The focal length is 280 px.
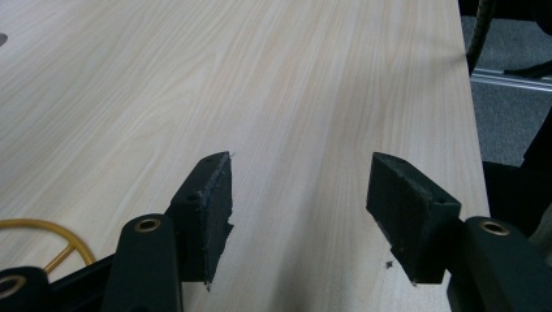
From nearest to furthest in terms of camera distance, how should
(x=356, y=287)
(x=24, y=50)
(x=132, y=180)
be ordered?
1. (x=356, y=287)
2. (x=132, y=180)
3. (x=24, y=50)

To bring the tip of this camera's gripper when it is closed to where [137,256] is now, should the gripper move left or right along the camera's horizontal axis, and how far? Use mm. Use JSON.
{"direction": "left", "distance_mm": 38}

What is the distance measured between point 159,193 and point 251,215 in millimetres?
67

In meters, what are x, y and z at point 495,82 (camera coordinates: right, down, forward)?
(0.937, -0.316, 1.197)

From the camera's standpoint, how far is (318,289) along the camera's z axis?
0.499ft

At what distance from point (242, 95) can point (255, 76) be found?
0.028m

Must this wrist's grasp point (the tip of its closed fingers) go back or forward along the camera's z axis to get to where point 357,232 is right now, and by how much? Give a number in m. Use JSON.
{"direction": "forward", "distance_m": 0.056}

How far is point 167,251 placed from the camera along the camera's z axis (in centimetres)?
5.9

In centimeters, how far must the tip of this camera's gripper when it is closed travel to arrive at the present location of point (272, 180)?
8.2

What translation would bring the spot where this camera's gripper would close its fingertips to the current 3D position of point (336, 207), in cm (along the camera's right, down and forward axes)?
(2.9, 2.5, 6.6)

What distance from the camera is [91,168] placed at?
8.19 inches

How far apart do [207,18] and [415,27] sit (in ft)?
0.750

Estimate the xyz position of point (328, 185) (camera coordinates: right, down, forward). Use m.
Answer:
(0.035, 0.019, 0.189)

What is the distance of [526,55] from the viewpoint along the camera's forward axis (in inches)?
50.71

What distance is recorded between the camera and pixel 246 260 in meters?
0.163

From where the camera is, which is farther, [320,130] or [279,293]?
[320,130]

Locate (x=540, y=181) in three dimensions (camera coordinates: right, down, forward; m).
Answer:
(0.338, 0.032, 0.358)

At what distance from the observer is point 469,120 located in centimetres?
21.5

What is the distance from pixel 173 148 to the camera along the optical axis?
0.215 m

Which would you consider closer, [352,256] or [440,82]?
[352,256]

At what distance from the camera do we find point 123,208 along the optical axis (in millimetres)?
187

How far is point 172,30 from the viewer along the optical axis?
1.032 feet

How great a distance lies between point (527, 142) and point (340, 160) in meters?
1.182

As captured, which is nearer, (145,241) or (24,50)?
(145,241)

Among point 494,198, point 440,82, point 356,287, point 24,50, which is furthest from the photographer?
point 494,198

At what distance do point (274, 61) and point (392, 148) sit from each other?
0.455 ft

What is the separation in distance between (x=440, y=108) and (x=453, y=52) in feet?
0.264
